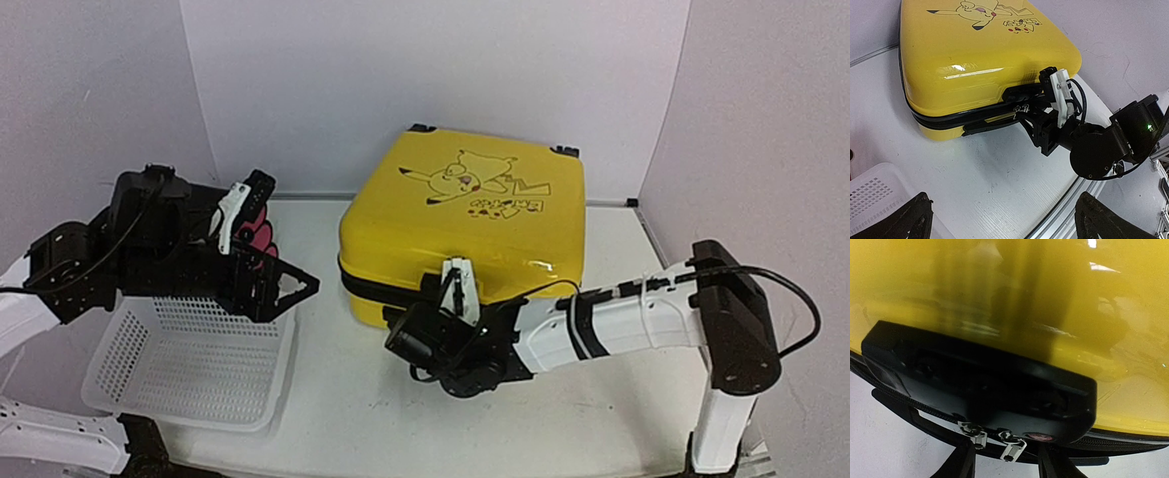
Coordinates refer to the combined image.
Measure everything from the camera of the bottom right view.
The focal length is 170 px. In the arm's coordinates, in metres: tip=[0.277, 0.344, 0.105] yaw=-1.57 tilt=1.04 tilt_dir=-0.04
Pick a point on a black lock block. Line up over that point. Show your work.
Black lock block: at (980, 374)
Spot straight below the gripper: (1007, 444)
Error right in the image ≈ -0.011 m
Error up in the image ≈ 0.011 m
Image right, in the arm's axes = (cos(yaw), sin(yaw)) = (cos(-1.57), sin(-1.57)) = (0.001, -1.000)
Image up, in the arm's axes = (-sin(yaw), cos(yaw)) = (1.000, 0.001)
Move = error right * image right + error up * image up = -0.011 * (0.001, -1.000) + 0.011 * (1.000, 0.001) = (0.011, 0.011) m
New position = tip + move = (0.277, 0.344) + (0.011, 0.011) = (0.288, 0.355) m
Distance to move = sqrt(0.011^2 + 0.011^2) = 0.016 m
Lined up before the move (within 0.02 m)? 0.016 < 0.02, so yes
